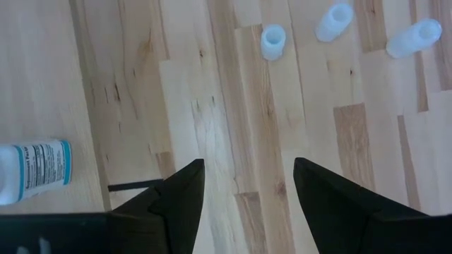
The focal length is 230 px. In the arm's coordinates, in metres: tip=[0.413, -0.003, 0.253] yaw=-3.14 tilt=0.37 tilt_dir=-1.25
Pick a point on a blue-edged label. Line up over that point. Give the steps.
Blue-edged label: at (34, 169)
Where the gripper would land: (255, 141)
Offset right in the image ≈ -0.192 m
Offset up in the image ≈ -0.017 m
Image right, in the arm's axes = (cos(yaw), sin(yaw)) = (cos(-3.14), sin(-3.14)) = (-1.000, -0.002)
Image up, in the arm's axes = (-sin(yaw), cos(yaw)) = (0.002, -1.000)
Move = offset right × image right + offset up × image up = -0.192 × (-1.000, -0.002) + (-0.017) × (0.002, -1.000) = (0.192, 0.017) m
Target = tip + move = (0.413, -0.003) + (0.192, 0.017) = (0.605, 0.014) m
Distance to move = √(0.192² + 0.017²) = 0.193 m
Lined up already (within 0.02 m)? 0.193 ≥ 0.02, so no
